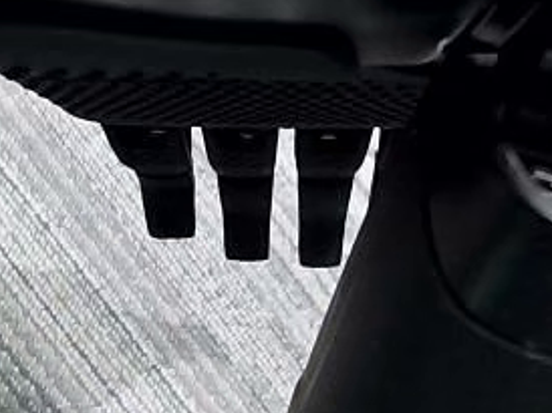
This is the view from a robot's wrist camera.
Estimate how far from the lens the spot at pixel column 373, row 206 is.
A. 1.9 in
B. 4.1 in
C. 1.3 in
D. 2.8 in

D. 2.8 in

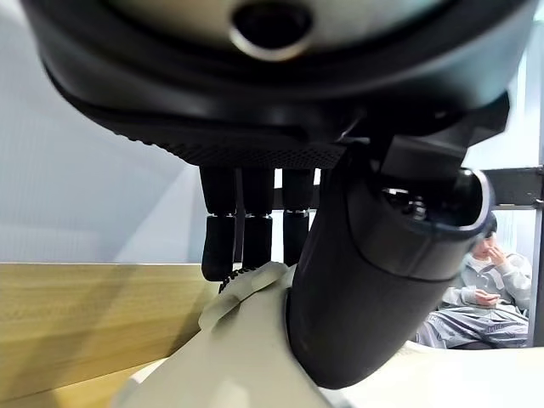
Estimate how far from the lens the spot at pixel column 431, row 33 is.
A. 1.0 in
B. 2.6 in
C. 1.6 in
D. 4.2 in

C. 1.6 in

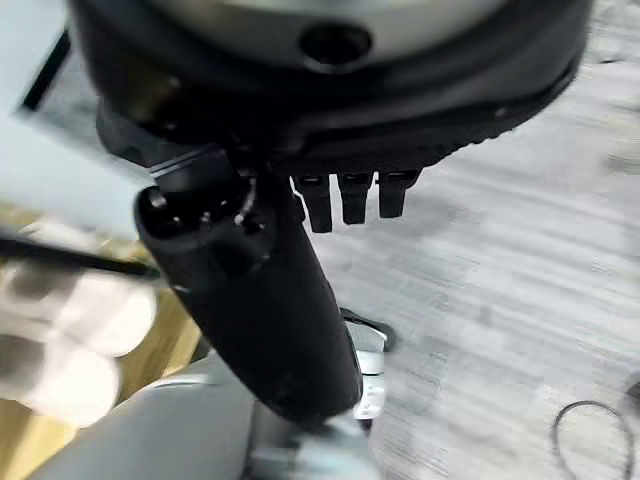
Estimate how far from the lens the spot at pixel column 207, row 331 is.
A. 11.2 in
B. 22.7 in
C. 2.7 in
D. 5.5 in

C. 2.7 in

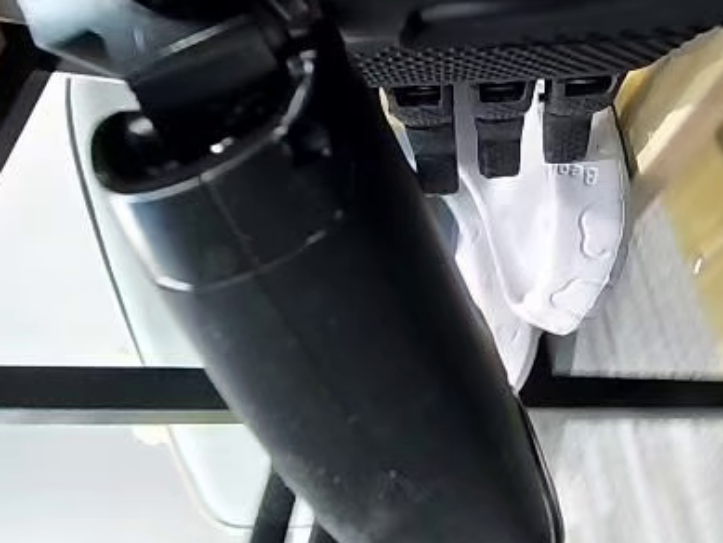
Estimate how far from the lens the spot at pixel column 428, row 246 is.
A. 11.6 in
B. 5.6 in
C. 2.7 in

C. 2.7 in

